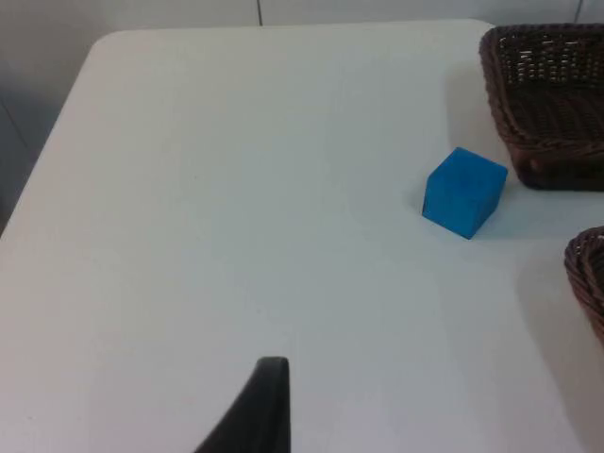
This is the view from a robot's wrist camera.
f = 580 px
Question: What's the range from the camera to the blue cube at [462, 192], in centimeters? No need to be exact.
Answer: It's roughly 48 cm from the lens.

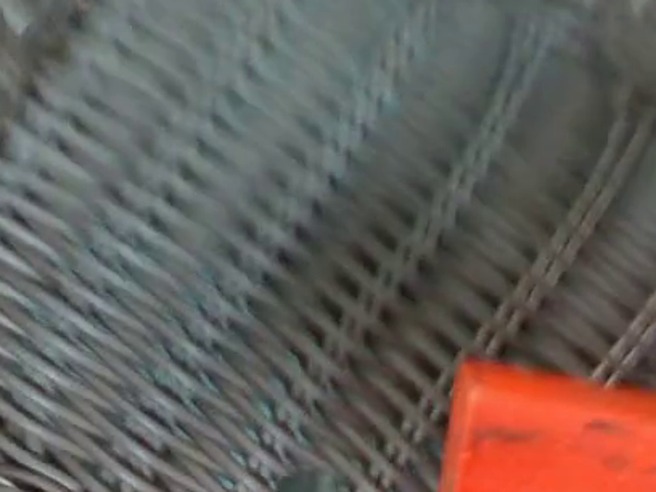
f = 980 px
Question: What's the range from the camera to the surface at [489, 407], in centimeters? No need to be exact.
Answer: It's roughly 14 cm from the lens.

